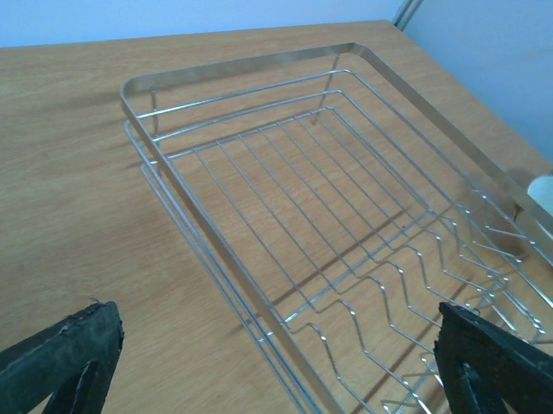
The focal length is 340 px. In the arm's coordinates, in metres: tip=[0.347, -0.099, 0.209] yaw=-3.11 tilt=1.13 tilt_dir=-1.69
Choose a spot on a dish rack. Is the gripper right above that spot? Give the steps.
Dish rack: at (321, 200)
Spot straight below the gripper: (194, 406)
Error right in the picture ≈ 0.116 m
Error up in the picture ≈ 0.216 m
Picture right, in the arm's axes = (cos(yaw), sin(yaw)) = (cos(-3.11), sin(-3.11)) = (-1.000, -0.032)
Picture up, in the arm's axes = (-sin(yaw), cos(yaw)) = (0.032, -1.000)
Move = error right · picture right + error up · picture up = 0.116 · (-1.000, -0.032) + 0.216 · (0.032, -1.000) = (-0.109, -0.220) m
New position = tip + move = (0.347, -0.099) + (-0.109, -0.220) = (0.238, -0.319) m
Distance to move = √((-0.109)² + (-0.220)²) = 0.246 m
Lined up (within 0.02 m)? 0.246 ≥ 0.02, so no
